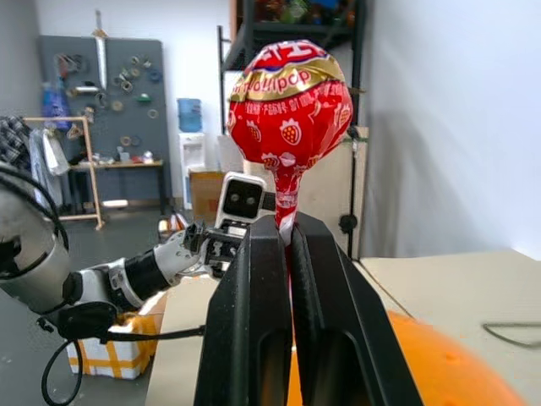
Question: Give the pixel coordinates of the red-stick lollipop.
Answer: 291,102

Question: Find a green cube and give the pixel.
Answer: Not found.

